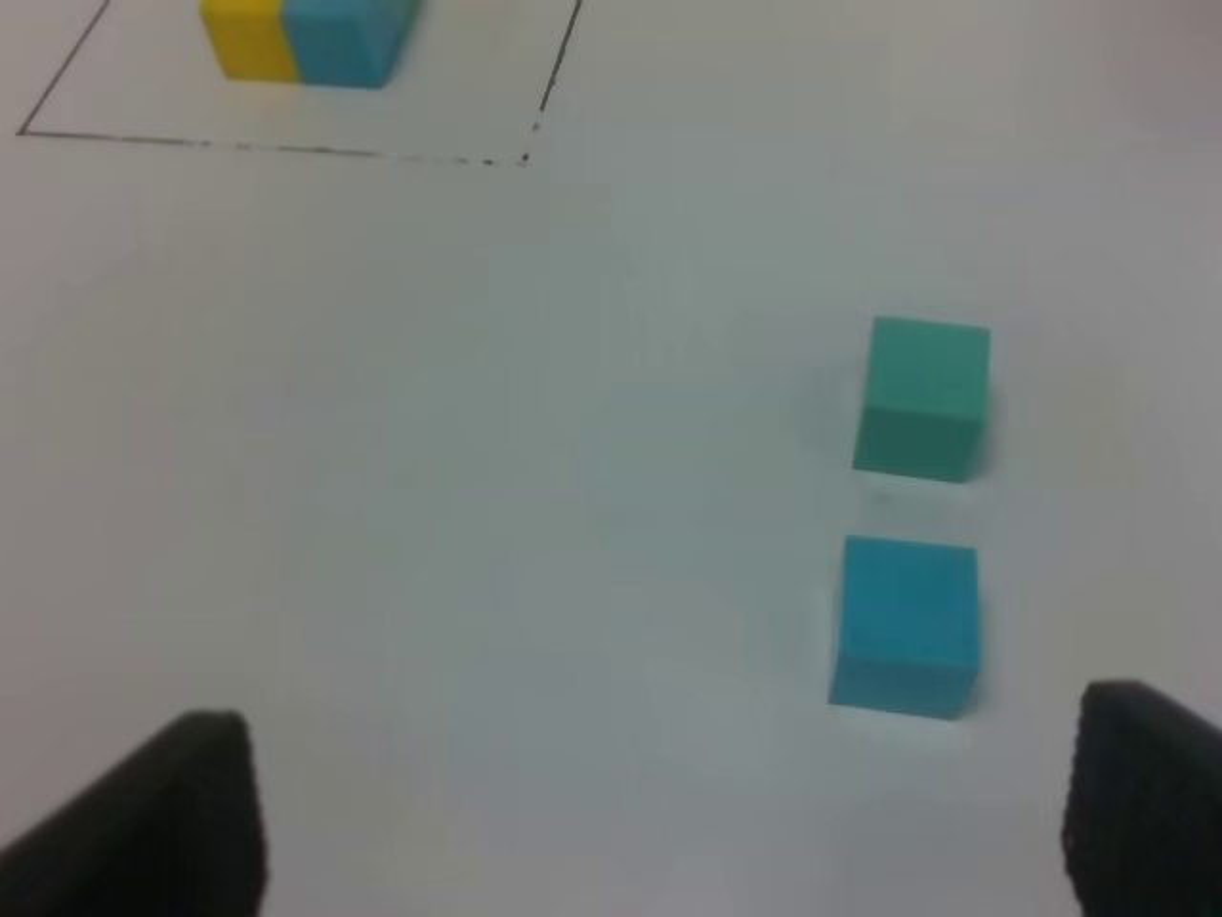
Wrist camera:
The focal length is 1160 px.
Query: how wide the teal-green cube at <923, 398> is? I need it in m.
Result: Approximately 0.039 metres.
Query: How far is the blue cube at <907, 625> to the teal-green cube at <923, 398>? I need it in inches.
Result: Straight line: 3.3 inches.
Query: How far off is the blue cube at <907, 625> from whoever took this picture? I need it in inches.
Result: It's roughly 13.3 inches from the lens.
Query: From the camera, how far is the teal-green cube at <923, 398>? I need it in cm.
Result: About 38.4 centimetres.
